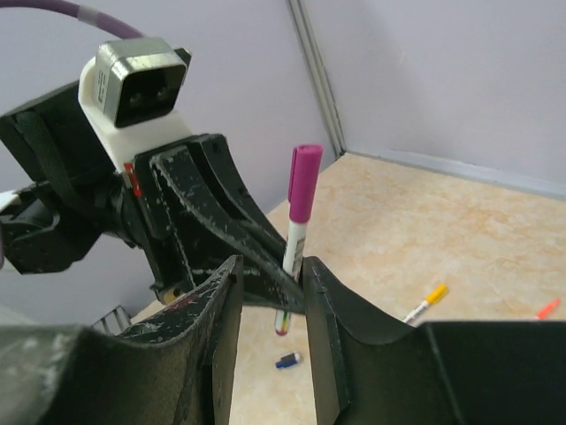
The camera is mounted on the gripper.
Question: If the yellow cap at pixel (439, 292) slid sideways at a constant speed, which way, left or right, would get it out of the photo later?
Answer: left

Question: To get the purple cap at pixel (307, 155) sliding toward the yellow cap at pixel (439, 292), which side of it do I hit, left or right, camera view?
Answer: left

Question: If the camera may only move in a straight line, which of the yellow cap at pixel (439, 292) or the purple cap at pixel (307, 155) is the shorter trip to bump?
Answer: the purple cap

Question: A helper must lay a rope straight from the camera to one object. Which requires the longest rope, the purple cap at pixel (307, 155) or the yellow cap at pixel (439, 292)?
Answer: the yellow cap

